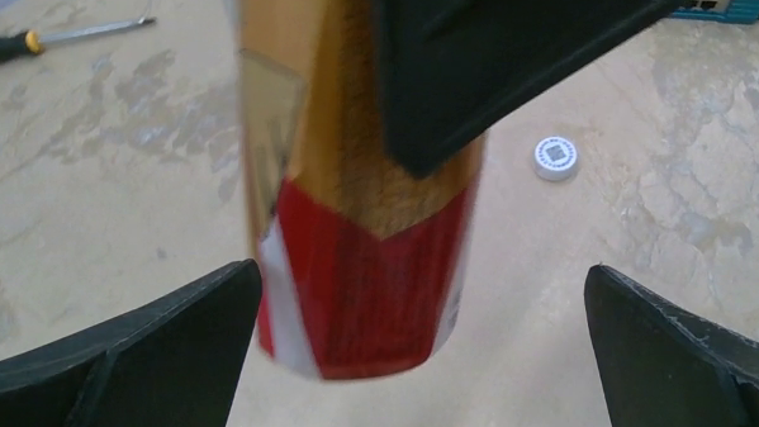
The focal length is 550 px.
What's the straight-line gap from fingertip to the bottle at x=360, y=227?
Around 2.3 cm

How far forward must the end effector still travel before its fingertips draw level with the white cap at x=554, y=152?
Around 19.5 cm

left or right for the white cap at x=554, y=152
Right

